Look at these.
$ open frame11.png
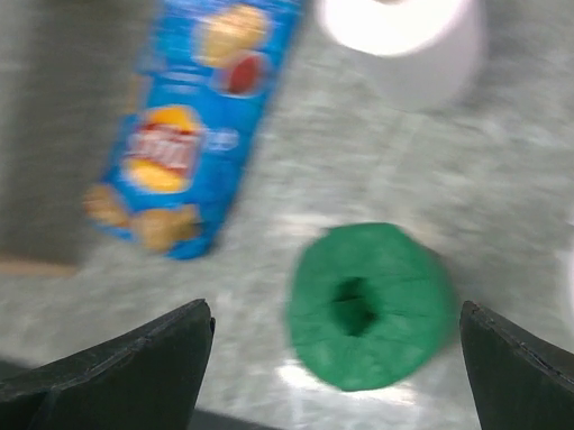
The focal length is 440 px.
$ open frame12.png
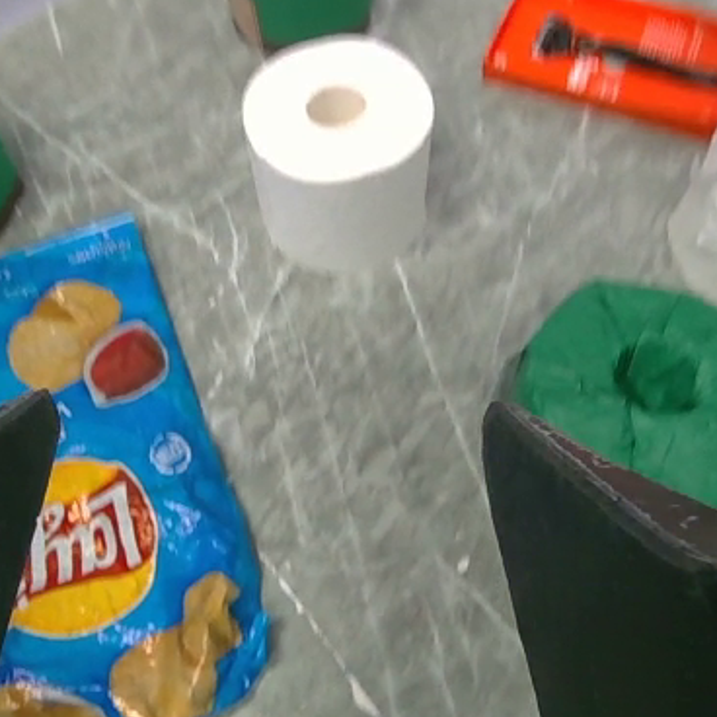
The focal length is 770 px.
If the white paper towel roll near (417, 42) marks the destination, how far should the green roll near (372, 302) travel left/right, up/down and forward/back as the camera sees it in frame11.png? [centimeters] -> Right by 3.1 centimeters / up by 17.8 centimeters / forward by 0.7 centimeters.
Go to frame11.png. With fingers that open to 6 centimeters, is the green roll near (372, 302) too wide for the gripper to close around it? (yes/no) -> Yes.
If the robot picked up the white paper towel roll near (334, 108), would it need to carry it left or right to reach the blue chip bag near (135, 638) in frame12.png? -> Left.
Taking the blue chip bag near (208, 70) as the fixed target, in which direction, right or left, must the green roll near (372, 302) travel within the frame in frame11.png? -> Left.
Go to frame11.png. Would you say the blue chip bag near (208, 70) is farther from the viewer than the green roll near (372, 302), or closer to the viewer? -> Farther.
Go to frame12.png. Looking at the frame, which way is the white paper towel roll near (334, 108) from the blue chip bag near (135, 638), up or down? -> Up.
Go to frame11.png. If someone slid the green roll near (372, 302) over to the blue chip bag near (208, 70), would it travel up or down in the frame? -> Up.
